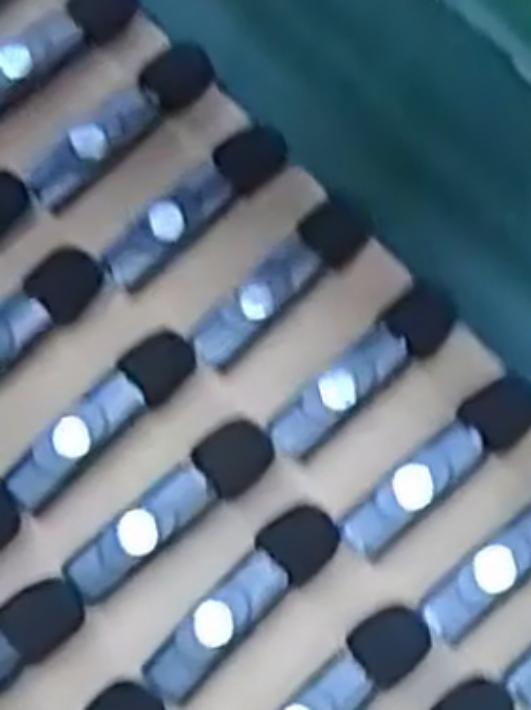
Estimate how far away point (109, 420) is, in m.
0.361
